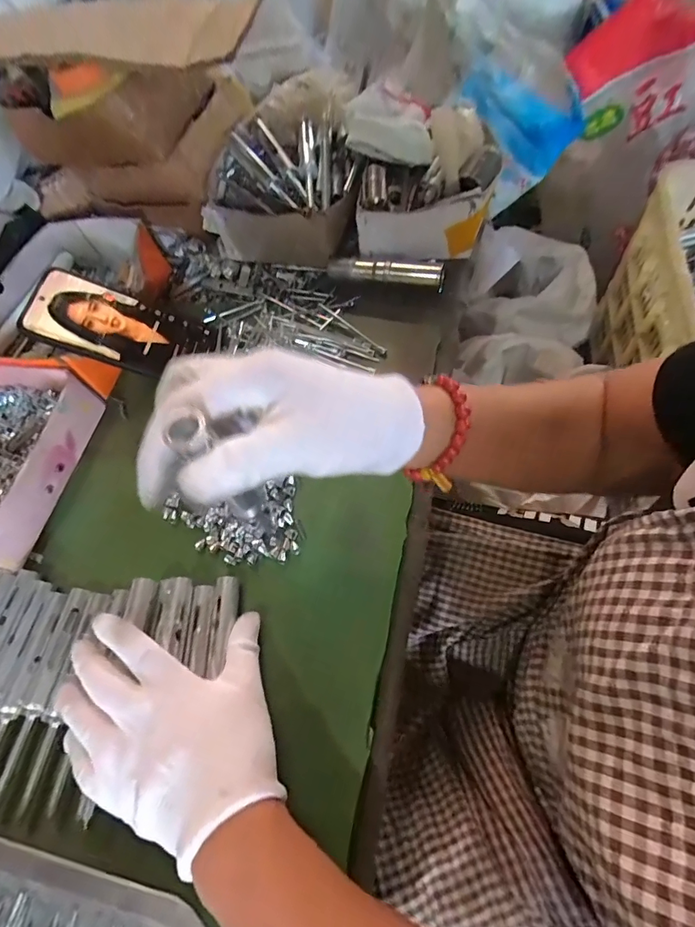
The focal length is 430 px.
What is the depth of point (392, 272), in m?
0.45
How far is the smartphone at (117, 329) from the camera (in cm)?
41.7
